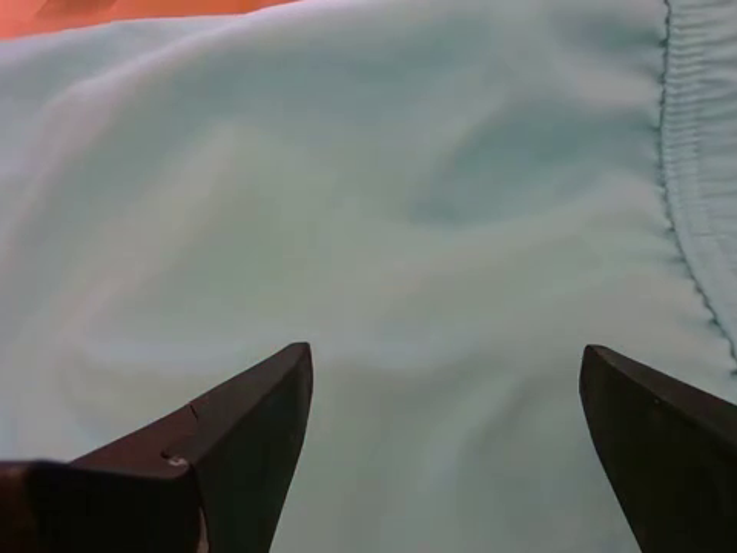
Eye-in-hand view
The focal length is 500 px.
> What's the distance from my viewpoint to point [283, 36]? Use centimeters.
About 22.4 cm from the camera.
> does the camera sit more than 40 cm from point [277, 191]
no
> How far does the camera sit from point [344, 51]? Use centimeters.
Looks like 22.2 cm.
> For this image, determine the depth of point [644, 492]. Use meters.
Somewhere near 0.079 m.
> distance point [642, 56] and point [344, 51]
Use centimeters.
Estimated: 13.0 cm.
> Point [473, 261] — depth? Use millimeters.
That's 192 mm.
